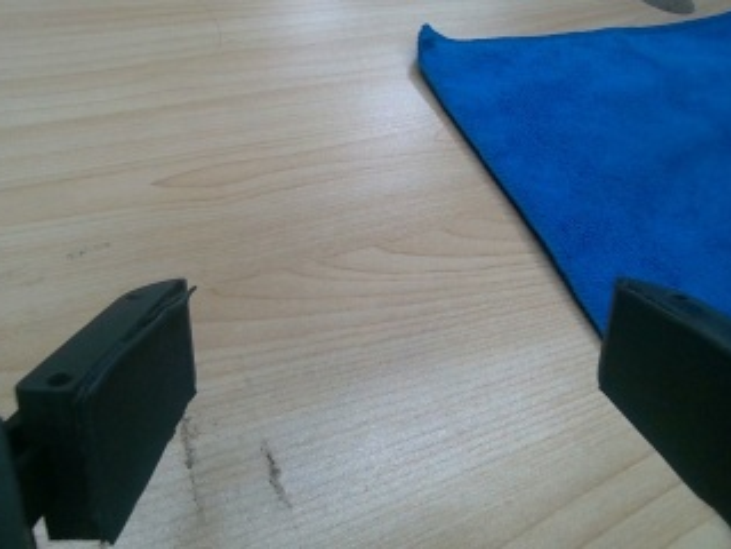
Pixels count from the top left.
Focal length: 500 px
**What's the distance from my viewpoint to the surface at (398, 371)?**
16.1 cm

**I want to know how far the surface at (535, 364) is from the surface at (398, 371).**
4.8 cm

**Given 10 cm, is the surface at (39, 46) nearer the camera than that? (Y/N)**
N

